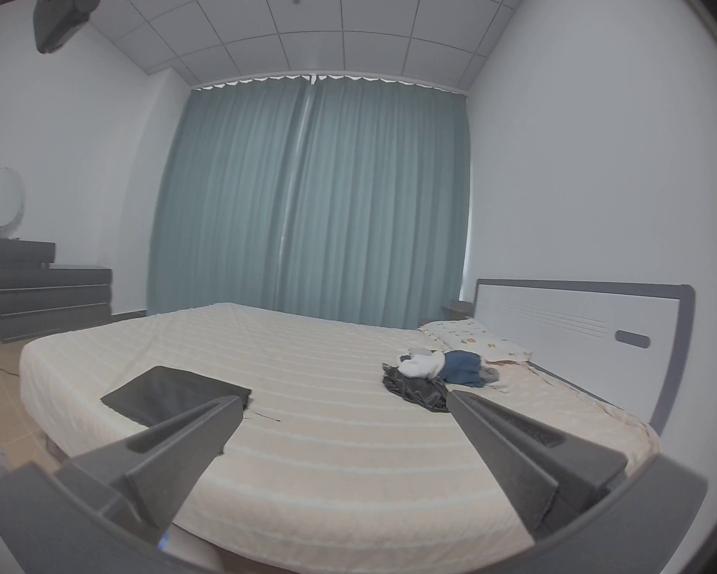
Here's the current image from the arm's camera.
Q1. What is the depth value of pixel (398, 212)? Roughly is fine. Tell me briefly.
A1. 196 cm or so.

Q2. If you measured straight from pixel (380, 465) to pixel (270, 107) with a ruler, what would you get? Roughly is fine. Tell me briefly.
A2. About 285 cm.

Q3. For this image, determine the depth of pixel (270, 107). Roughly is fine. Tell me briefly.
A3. The depth is 186 cm.

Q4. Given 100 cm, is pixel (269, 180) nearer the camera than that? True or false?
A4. False.

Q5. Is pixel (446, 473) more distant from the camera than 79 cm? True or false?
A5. False.

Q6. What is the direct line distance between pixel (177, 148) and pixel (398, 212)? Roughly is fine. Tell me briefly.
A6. I'd say 260 cm.

